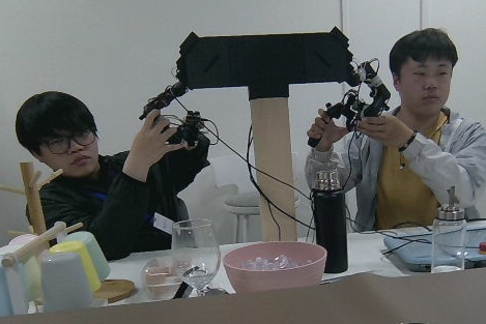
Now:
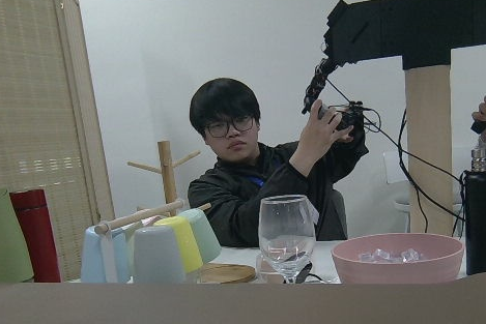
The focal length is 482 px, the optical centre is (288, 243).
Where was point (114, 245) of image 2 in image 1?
[21, 276]
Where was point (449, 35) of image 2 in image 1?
[286, 73]
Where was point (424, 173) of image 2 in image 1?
[272, 187]
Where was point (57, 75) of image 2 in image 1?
out of view
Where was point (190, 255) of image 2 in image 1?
[92, 277]
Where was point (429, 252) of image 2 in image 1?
[297, 256]
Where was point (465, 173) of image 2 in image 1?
[313, 191]
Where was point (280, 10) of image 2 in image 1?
[94, 11]
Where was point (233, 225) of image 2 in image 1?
hidden
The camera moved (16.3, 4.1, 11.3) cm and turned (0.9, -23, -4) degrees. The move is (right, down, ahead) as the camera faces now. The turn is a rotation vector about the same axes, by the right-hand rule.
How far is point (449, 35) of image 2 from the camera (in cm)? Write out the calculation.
Match in image 1: (286, 73)
Lens distortion: small
Corrected for the turn = (286, 73) rotated by (-0.9, 23, 4) degrees = (503, 74)
Disparity in x = 503 − 449 = 54 px
Pixels from centre = 503 − 288 = 215 px
Depth = (focal length × move right − pixels from centre × move ahead) ÷ disparity = (482 × 16.3 − 215 × 11.3) ÷ 54 = (7856.6 − 2429.5) ÷ 54 = 5427.1 ÷ 54 = 100.5 cm
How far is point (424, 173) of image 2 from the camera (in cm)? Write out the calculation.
Match in image 1: (272, 187)
Lens distortion: small
Corrected for the turn = (272, 187) rotated by (-0.9, 23, 4) degrees = (478, 197)
Disparity in x = 478 − 424 = 54 px
Pixels from centre = 478 − 288 = 190 px
Depth = (focal length × move right − pixels from centre × move ahead) ÷ disparity = (482 × 16.3 − 190 × 11.3) ÷ 54 = (7856.6 − 2147) ÷ 54 = 5709.6 ÷ 54 = 105.7 cm
